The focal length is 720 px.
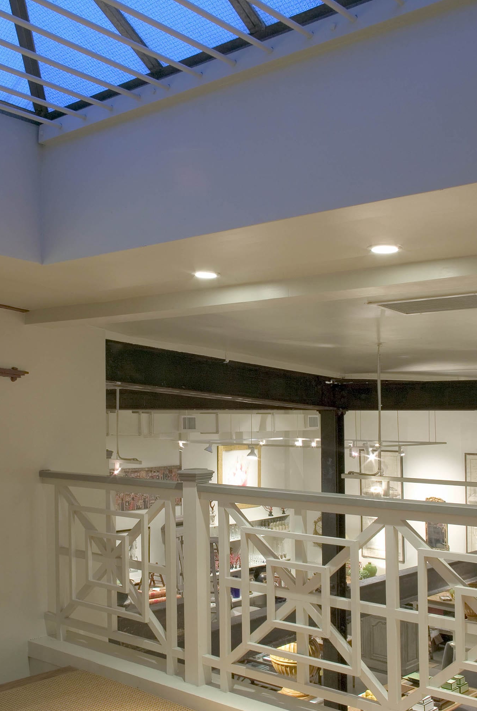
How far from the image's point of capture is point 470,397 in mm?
7625

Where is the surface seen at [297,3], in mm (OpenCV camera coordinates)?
(179, -1069, 2212)

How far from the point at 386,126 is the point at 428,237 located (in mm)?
589

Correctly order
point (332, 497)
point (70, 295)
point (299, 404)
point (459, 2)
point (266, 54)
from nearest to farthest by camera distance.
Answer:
point (459, 2), point (266, 54), point (332, 497), point (70, 295), point (299, 404)

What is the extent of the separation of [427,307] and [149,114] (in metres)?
1.81

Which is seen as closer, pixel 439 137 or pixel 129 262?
pixel 439 137

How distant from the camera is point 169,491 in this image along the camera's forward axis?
3512 mm

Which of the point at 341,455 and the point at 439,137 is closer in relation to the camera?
the point at 439,137

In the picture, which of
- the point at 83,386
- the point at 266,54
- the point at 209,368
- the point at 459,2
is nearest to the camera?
the point at 459,2

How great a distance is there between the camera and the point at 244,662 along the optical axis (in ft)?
24.1

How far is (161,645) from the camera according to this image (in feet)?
11.5

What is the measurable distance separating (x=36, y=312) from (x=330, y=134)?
2.47 m

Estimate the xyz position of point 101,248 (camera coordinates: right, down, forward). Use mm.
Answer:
(-528, -411, 2787)

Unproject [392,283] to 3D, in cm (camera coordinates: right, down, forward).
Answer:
(66, -31, 311)

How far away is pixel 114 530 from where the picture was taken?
4174 millimetres

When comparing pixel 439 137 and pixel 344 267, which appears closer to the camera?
pixel 439 137

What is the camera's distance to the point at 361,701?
9.31ft

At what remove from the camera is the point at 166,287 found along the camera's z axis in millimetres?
3584

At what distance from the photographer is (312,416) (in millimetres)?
12621

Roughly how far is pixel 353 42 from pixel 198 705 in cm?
272

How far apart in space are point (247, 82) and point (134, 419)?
338 inches

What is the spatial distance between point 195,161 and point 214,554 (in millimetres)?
8169

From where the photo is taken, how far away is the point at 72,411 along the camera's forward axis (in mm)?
4441
